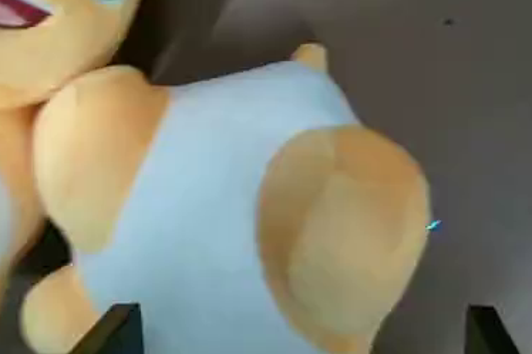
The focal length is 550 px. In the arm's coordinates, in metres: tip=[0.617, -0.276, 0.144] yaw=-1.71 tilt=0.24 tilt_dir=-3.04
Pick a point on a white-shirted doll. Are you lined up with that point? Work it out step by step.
White-shirted doll: at (236, 245)
Going straight down, the gripper lands at: (307, 287)
Gap right in the picture ≈ -0.024 m
Gap up in the picture ≈ 0.003 m
Picture right, in the arm's axes = (cos(yaw), sin(yaw)) = (cos(-1.71), sin(-1.71)) = (-0.139, -0.990)
Picture up, in the arm's axes = (-sin(yaw), cos(yaw)) = (0.990, -0.139)
Move = gap right × picture right + gap up × picture up = -0.024 × (-0.139, -0.990) + 0.003 × (0.990, -0.139) = (0.006, 0.023) m
Goal = tip + move = (0.617, -0.276) + (0.006, 0.023) = (0.623, -0.253) m
Length of the move = √(0.006² + 0.023²) = 0.024 m
Lined up (within 0.02 m)? 0.024 ≥ 0.02, so no
